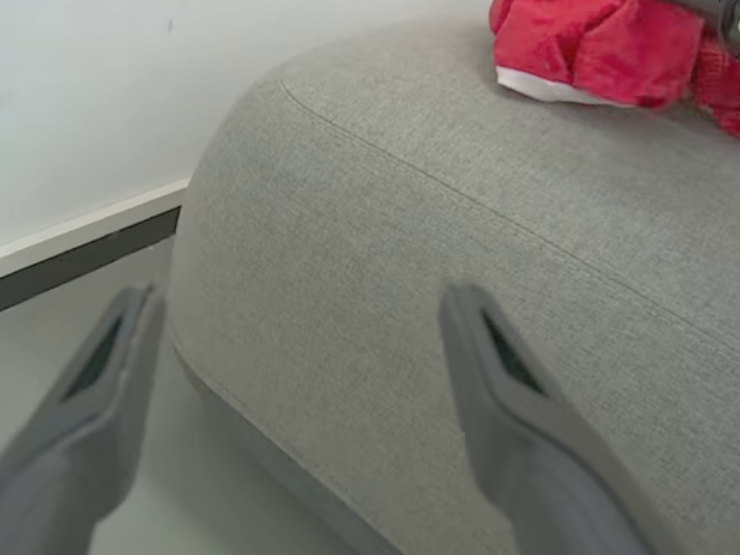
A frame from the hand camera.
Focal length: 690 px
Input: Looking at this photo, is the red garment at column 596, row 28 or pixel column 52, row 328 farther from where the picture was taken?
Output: Pixel column 52, row 328
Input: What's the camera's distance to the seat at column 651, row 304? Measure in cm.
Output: 33.6 cm
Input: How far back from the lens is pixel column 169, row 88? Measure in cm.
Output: 65.8 cm
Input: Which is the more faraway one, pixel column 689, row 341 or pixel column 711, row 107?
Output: Pixel column 711, row 107
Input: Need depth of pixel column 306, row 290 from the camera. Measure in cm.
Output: 40.5 cm
